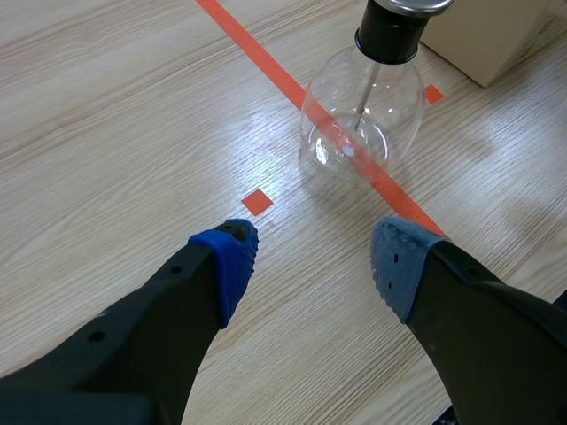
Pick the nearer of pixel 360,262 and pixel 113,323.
pixel 113,323

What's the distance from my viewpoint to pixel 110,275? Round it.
roughly 27 cm

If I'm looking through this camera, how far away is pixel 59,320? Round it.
roughly 25 cm

